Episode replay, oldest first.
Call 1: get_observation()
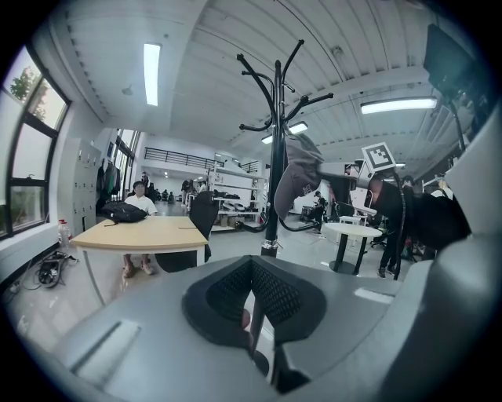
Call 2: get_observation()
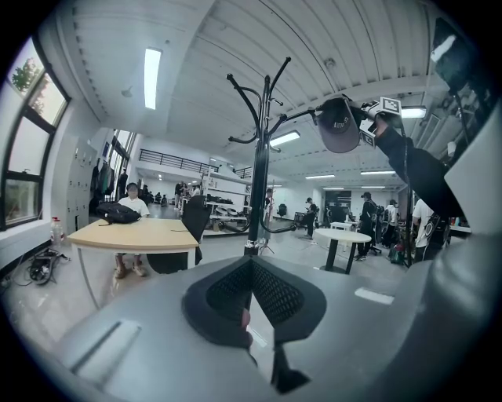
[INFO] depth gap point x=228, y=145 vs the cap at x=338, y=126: 3.1 metres
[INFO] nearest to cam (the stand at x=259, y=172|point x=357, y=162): The stand at x=259, y=172
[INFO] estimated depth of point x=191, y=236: 1.0 metres
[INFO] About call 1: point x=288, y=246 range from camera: 2.7 metres
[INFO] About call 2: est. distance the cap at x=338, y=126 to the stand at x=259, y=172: 0.3 metres
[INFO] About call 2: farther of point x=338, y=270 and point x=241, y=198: Point x=241, y=198
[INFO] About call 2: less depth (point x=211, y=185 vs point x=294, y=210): Point x=211, y=185
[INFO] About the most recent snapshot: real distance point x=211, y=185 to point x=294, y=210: 3.8 metres
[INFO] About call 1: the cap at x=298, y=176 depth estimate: 0.3 metres
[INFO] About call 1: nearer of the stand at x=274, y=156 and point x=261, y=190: The stand at x=274, y=156
